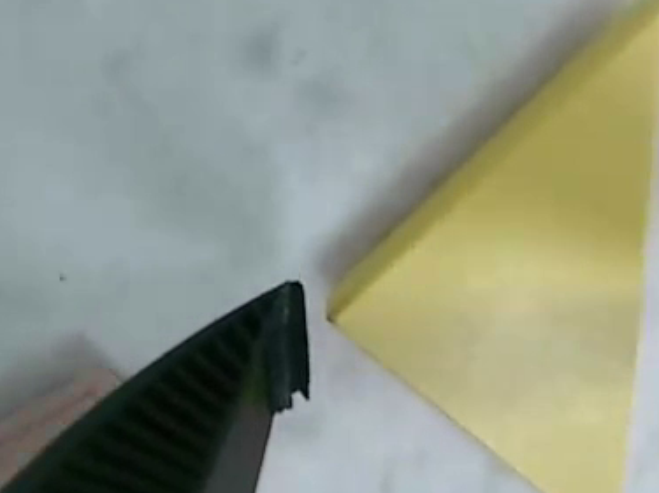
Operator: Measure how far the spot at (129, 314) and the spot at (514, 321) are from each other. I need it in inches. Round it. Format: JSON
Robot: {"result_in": 3}
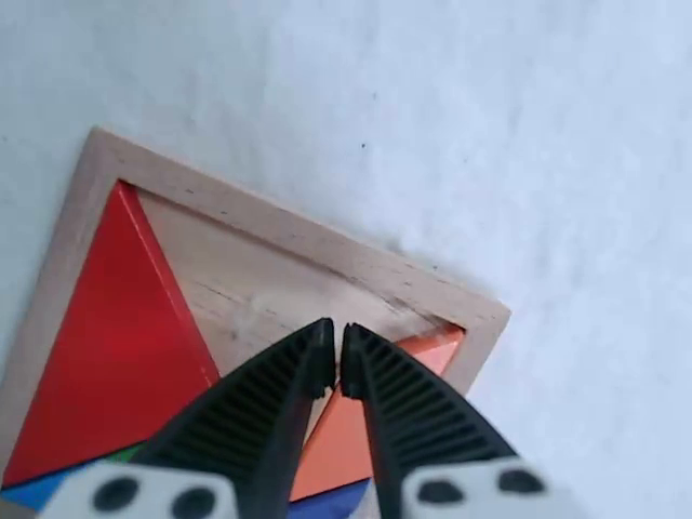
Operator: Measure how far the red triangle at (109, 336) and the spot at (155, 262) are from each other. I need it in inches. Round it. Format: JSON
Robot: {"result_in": 1}
